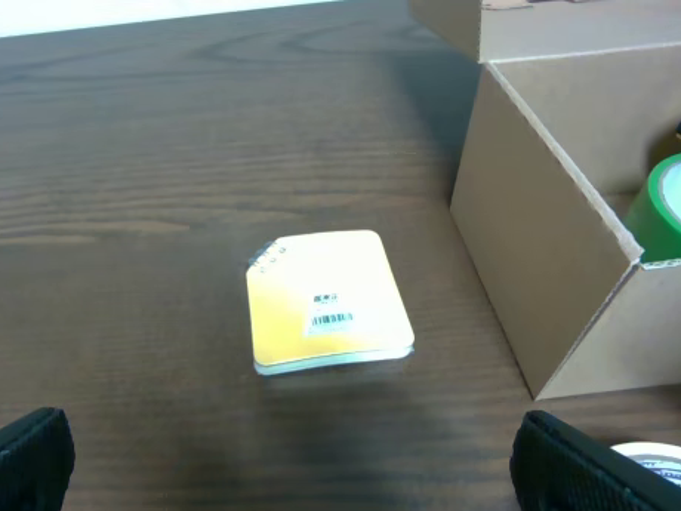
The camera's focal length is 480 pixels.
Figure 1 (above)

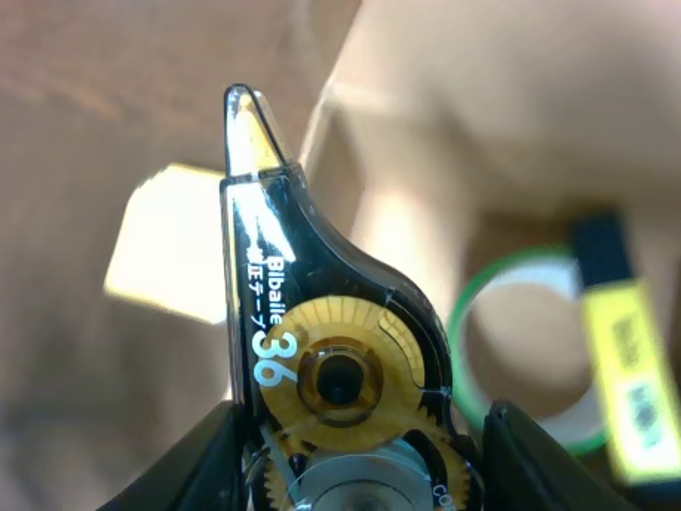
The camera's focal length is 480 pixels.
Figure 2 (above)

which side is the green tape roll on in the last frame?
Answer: right
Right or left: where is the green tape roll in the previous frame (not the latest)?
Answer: right
